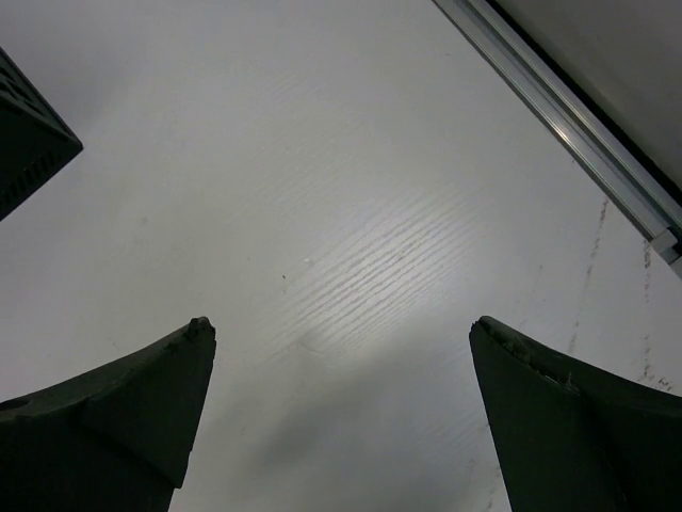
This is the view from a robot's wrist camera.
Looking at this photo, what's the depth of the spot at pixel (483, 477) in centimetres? 23.5
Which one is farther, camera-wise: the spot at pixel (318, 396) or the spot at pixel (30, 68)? spot at pixel (30, 68)
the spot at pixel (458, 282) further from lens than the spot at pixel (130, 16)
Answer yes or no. No
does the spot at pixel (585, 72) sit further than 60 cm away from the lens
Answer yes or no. No
